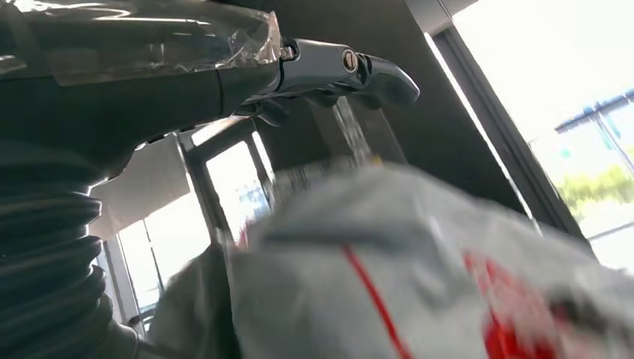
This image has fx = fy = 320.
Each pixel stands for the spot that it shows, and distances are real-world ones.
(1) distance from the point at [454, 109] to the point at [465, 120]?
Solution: ~0.4 in.
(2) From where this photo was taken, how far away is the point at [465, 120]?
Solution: ~7.8 in.
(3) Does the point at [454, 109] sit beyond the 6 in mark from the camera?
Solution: Yes.
